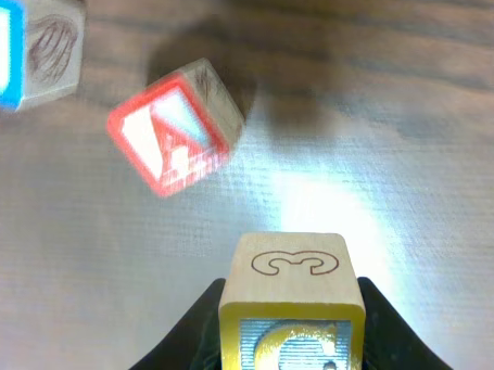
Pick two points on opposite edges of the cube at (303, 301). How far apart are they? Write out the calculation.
Real size ≈ 2.8 cm
Opposite edges: (220, 301), (362, 301)
Size in pixels = 362 - 220 = 142 px
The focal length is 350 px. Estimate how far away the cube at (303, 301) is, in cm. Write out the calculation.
Depth = focal length * real size / size in pixels = 350 * 2.8 / 142 = 6.9 cm
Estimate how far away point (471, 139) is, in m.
0.134
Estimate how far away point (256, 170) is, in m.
0.144
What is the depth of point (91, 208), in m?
0.156
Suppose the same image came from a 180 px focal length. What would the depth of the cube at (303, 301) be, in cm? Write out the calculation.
Depth = focal length * real size / size in pixels = 180 * 2.8 / 142 = 3.5 cm
